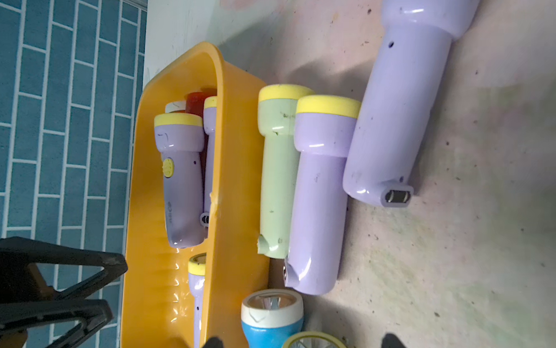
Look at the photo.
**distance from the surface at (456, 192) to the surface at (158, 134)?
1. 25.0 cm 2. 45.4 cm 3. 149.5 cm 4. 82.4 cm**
1. 25.0 cm

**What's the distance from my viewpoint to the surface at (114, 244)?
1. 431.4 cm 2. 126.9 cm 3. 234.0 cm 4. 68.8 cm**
4. 68.8 cm

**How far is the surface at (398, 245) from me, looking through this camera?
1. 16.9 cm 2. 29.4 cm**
1. 16.9 cm

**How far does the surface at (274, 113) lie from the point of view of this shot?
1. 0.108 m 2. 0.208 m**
2. 0.208 m

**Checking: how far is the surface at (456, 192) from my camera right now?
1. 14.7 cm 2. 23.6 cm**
1. 14.7 cm

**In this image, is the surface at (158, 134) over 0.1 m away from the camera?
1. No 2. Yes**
2. Yes

